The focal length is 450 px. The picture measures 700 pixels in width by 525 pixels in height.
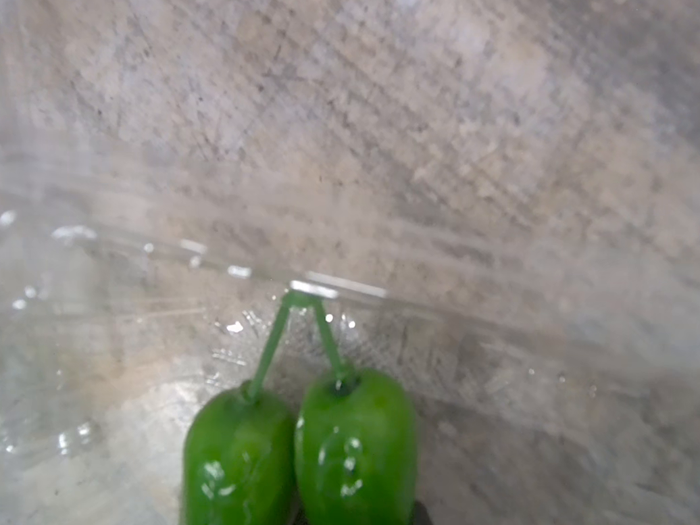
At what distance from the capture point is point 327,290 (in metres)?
0.101

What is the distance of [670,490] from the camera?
87 mm

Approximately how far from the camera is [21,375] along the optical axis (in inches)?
4.58

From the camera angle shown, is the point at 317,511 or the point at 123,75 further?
the point at 123,75

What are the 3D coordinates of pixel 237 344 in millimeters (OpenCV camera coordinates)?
(-26, 18, 105)

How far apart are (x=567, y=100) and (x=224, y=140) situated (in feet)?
0.245

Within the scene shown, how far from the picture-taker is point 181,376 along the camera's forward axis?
10.8cm

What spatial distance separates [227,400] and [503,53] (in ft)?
0.283

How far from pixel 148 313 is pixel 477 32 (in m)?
0.095

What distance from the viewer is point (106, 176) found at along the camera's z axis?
0.112 metres

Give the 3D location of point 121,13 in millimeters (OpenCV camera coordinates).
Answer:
(-55, -56, 112)

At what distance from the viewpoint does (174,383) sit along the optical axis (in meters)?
0.108

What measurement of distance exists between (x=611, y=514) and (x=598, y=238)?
0.170 ft

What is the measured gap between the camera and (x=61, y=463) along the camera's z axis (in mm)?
114

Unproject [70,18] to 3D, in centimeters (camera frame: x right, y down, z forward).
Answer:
(-6.9, -5.6, 11.5)

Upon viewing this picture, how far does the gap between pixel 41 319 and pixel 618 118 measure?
14.0cm

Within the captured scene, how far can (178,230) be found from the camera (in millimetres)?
108

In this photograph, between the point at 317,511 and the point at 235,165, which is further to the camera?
the point at 235,165

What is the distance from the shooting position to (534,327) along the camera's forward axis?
9.3cm

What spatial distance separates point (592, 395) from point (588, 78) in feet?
0.195

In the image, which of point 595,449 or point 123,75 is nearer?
point 595,449
